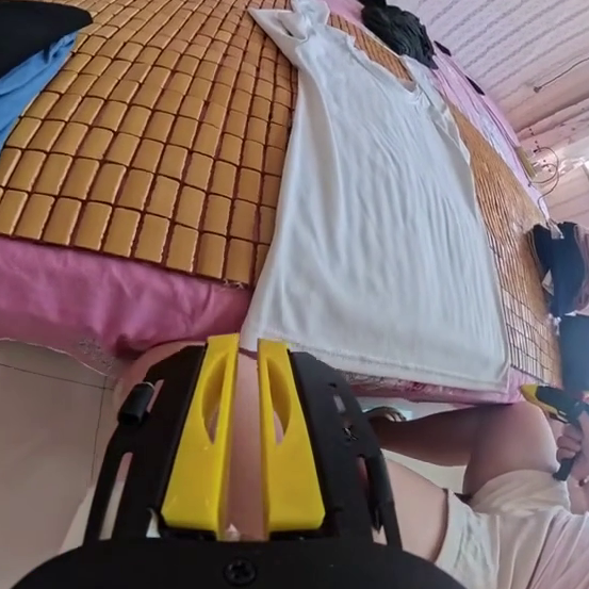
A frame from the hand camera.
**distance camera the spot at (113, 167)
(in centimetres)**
I'd estimate 24.9 centimetres.

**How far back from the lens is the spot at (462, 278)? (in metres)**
Close to 0.520 metres.

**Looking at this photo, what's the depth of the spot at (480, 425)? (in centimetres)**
Somewhere near 64.8 centimetres.

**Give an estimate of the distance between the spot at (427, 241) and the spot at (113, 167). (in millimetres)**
Around 459 millimetres, point to point.

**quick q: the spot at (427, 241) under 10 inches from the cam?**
No

